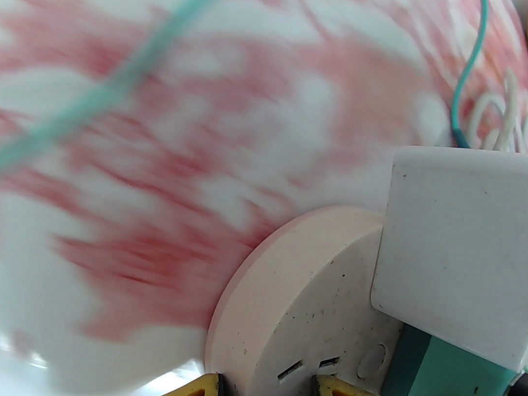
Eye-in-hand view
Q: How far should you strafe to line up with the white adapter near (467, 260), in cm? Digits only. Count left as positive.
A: -5
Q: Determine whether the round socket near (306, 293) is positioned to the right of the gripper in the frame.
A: yep
